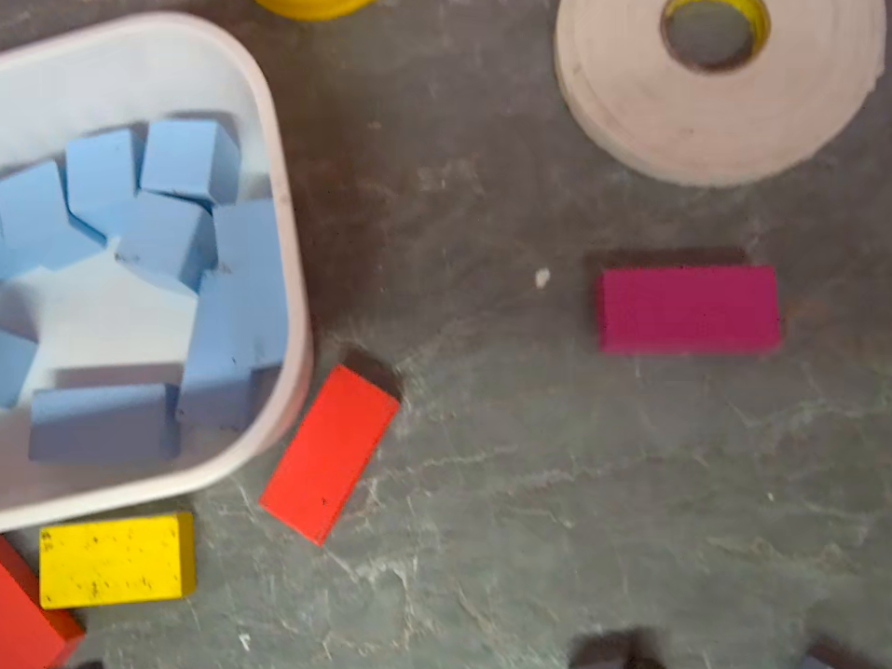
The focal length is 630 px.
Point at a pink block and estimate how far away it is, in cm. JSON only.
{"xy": [693, 309], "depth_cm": 23.2}
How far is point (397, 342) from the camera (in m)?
0.262
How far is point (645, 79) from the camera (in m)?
0.255
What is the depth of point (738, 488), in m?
0.232
